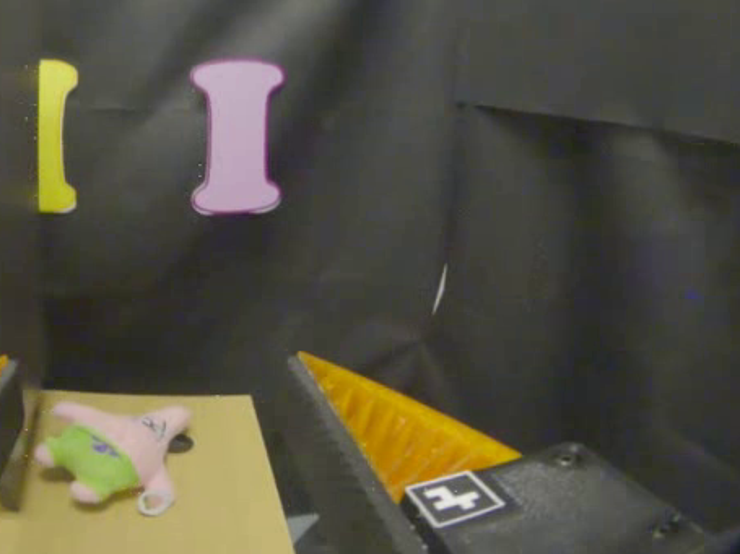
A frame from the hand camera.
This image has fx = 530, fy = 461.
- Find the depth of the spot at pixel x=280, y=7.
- Approximately 31.7 in.
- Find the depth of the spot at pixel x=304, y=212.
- Approximately 38.5 in.
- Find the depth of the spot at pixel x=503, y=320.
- Approximately 38.8 in.
